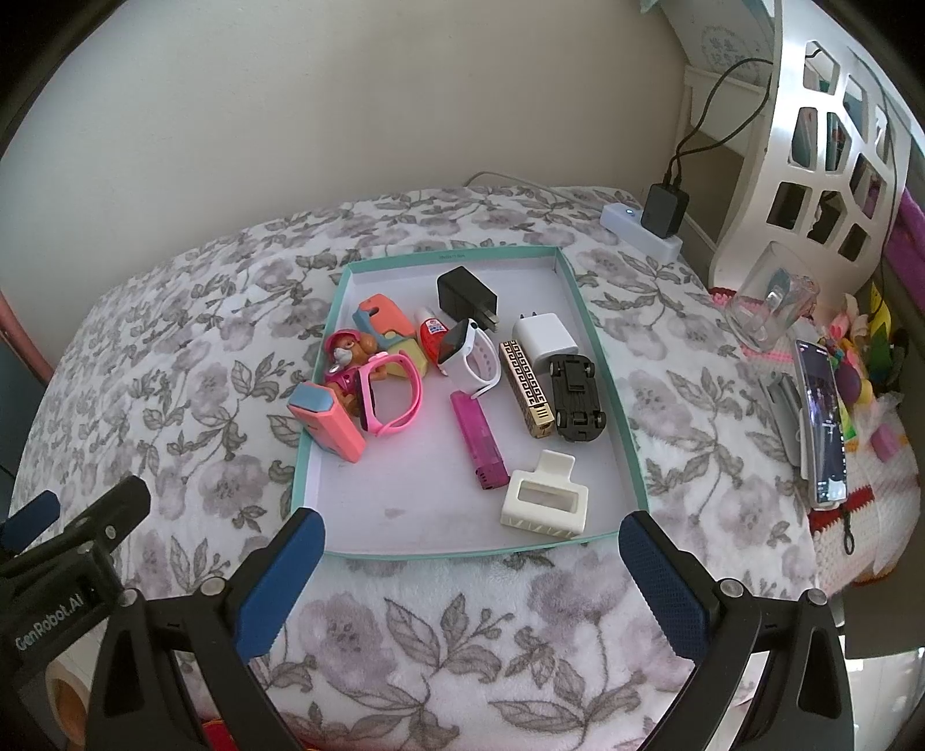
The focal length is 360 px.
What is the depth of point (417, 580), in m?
0.211
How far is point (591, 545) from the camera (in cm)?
21.7
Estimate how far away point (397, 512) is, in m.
0.235
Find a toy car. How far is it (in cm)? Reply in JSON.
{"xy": [576, 396], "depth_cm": 25.2}
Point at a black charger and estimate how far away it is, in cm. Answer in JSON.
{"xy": [466, 298], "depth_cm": 29.2}
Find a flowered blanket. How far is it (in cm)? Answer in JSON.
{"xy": [440, 624], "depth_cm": 19.4}
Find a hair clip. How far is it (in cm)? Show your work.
Pixel: (544, 500)
Opposite edges: (508, 484), (588, 501)
Size in the image = √((588 − 508)² + (501 − 484)²) = 82 px
Physical size ≈ 5.1 cm
Depth = focal length × physical size / size in the image = 360 × 5.1 / 82 = 22.4 cm
